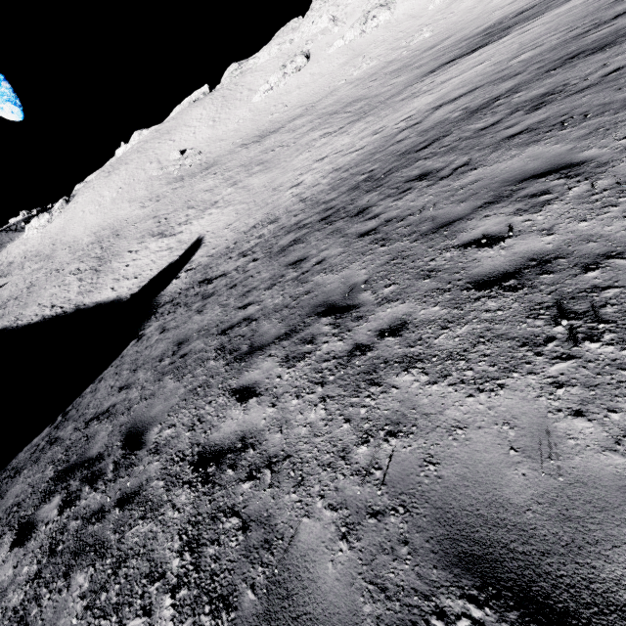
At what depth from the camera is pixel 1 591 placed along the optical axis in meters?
3.96

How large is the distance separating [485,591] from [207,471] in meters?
3.03

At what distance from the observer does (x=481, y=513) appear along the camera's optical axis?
2.05m

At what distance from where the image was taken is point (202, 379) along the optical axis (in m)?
5.95

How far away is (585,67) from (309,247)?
8922 millimetres

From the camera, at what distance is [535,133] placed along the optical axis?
22.2ft

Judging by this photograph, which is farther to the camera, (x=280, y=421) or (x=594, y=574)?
(x=280, y=421)

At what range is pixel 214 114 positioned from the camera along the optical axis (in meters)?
62.3

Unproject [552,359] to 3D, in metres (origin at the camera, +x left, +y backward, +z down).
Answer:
(-2.00, -2.61, 0.39)

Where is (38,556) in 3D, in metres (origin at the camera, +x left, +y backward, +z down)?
(3.63, -4.14, 3.22)

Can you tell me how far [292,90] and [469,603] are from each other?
67.5m

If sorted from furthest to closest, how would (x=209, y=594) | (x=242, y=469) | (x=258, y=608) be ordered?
(x=242, y=469) > (x=209, y=594) > (x=258, y=608)

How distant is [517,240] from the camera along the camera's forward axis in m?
4.18

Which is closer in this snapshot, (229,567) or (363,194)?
(229,567)

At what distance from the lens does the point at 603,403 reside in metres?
2.17

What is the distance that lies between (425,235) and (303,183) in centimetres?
1812

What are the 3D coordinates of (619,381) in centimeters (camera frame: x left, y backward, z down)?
(-219, -223, 49)

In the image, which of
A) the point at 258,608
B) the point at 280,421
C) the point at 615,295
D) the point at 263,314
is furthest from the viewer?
the point at 263,314

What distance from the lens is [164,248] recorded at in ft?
107

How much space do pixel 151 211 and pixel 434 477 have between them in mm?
51463

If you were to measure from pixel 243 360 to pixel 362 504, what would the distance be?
359 cm

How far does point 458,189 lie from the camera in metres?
6.64

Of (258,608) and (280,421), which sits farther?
(280,421)
